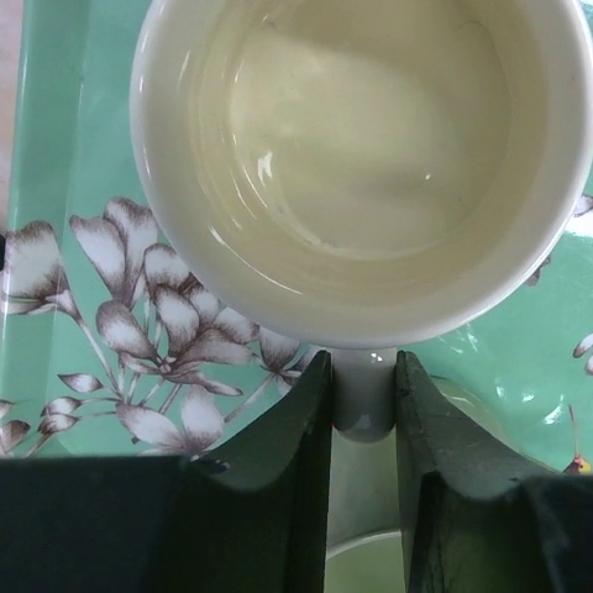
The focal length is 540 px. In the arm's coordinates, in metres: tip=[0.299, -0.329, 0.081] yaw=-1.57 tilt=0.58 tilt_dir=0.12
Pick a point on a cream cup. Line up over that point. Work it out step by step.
Cream cup: pixel (365, 162)
Spot straight below the gripper: (365, 365)
Error right in the picture ≈ 0.000 m
Error up in the picture ≈ 0.056 m
Picture right, in the arm's axes = (cos(yaw), sin(yaw)) = (cos(-1.57), sin(-1.57)) = (0.001, -1.000)
Picture up, in the arm's axes = (-sin(yaw), cos(yaw)) = (1.000, 0.001)
Move = error right × picture right + error up × picture up = 0.000 × (0.001, -1.000) + 0.056 × (1.000, 0.001) = (0.056, 0.000) m
Goal = tip + move = (0.299, -0.329) + (0.056, 0.000) = (0.355, -0.329) m
Distance to move = √(0.056² + 0.000²) = 0.056 m
Lined up before moving (within 0.02 m)? 0.056 ≥ 0.02, so no
